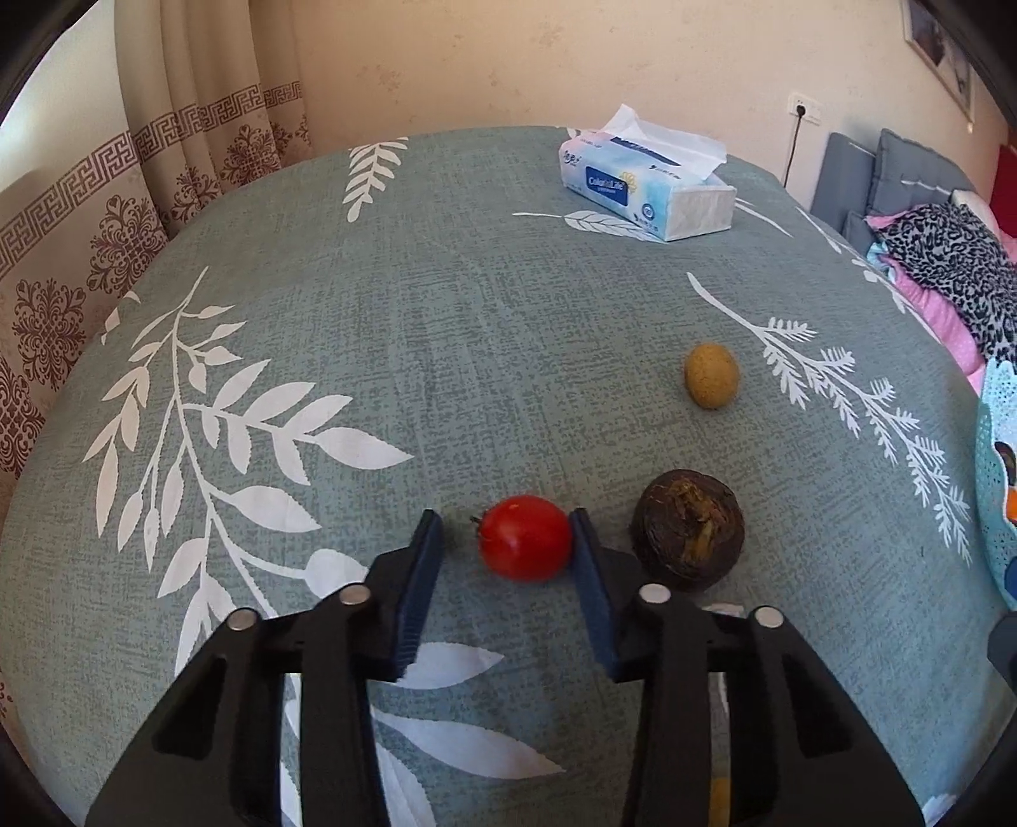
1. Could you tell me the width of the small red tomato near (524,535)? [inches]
1.1 inches
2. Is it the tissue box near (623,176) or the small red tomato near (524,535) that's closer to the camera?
The small red tomato
